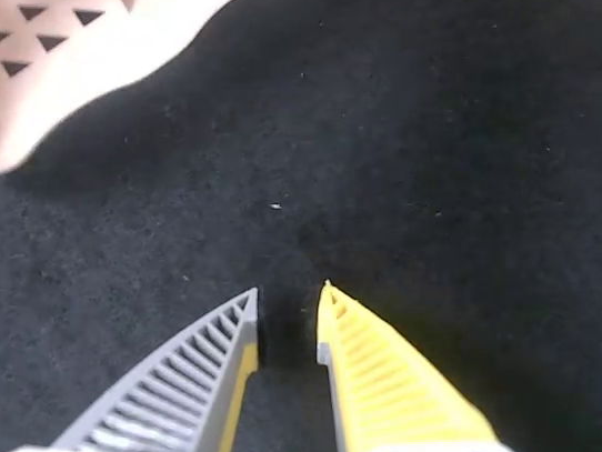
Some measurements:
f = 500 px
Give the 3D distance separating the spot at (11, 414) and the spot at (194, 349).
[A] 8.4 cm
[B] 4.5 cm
A
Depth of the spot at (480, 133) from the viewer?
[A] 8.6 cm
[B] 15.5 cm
B
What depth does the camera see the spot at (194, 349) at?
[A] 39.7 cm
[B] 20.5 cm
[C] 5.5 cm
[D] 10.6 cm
D
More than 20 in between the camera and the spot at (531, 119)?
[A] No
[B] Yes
A
